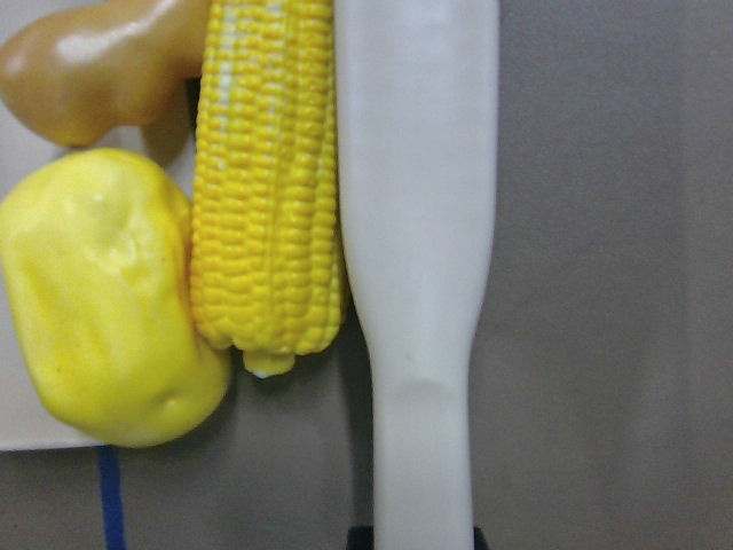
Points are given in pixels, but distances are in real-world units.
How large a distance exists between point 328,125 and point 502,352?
0.103m

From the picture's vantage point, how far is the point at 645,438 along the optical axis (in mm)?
191

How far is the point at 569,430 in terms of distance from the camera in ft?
0.633

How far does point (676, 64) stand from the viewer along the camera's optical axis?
0.172 metres

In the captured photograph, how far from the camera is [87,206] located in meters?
0.145

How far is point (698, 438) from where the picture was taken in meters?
0.188

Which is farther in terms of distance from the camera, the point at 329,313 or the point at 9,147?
the point at 9,147

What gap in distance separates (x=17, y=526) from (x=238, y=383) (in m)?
0.121

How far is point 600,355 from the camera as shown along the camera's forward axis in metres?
0.189

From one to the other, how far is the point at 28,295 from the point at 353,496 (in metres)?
0.132

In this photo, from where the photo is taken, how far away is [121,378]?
0.485ft

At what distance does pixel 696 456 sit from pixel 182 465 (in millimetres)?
194

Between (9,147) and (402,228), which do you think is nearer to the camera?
(402,228)

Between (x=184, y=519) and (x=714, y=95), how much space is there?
0.814 ft

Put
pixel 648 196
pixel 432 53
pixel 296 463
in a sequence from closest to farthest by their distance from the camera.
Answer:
pixel 432 53, pixel 648 196, pixel 296 463

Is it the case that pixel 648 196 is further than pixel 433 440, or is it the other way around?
pixel 648 196

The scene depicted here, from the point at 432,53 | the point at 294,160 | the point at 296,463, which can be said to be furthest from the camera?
the point at 296,463

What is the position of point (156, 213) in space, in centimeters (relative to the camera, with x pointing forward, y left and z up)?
(15.0, 6.0, 1.7)

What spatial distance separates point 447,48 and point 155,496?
200 mm

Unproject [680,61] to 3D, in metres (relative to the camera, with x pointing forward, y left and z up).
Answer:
(0.172, -0.102, 0.069)

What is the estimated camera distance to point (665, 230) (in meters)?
0.181

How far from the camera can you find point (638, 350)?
0.615 ft

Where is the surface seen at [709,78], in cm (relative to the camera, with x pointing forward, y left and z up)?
(17.2, -11.1, 6.3)
